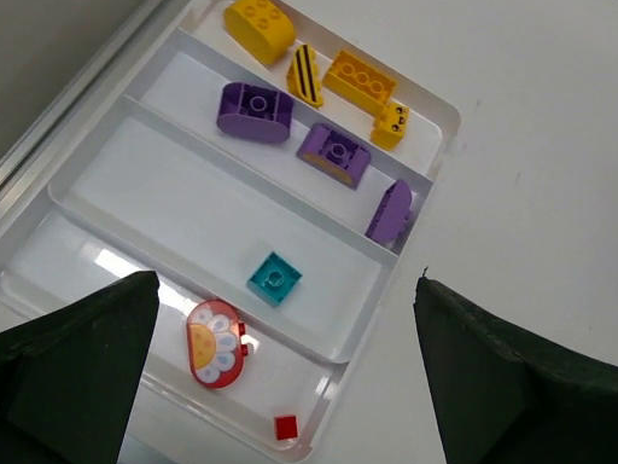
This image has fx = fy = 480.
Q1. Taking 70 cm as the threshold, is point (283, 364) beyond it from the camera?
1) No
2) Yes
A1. 1

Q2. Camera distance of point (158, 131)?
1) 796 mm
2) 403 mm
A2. 2

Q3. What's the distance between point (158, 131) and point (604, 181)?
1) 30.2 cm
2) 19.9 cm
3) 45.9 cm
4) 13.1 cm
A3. 3

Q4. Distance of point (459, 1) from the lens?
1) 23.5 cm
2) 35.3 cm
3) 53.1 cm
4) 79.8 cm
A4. 3

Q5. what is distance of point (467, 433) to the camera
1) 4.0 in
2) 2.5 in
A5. 1

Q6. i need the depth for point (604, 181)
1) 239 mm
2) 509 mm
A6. 2

